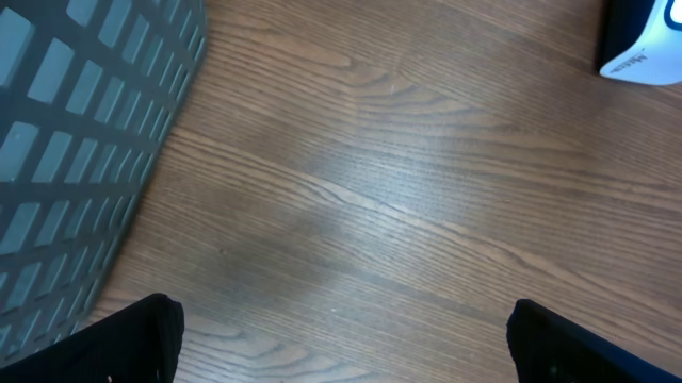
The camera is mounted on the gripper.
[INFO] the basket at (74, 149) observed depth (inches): 6.9
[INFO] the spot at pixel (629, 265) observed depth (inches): 14.4
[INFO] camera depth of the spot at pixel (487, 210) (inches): 13.9
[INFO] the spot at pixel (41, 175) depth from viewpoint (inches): 6.3
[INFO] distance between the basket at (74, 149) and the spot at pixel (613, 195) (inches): 18.4
